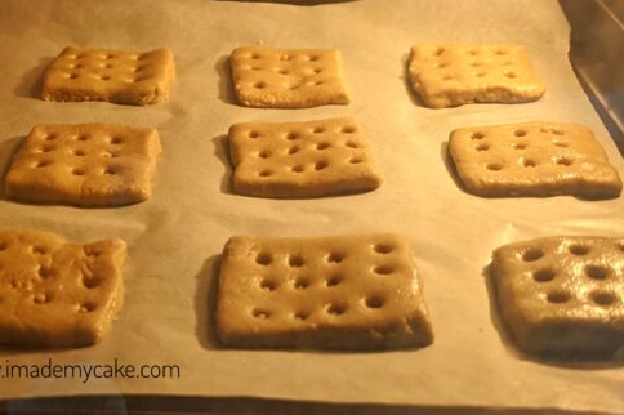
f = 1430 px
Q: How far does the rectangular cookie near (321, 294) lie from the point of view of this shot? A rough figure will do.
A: 42 centimetres.
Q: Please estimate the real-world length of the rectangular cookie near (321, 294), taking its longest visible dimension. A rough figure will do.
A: Estimated 6 centimetres.
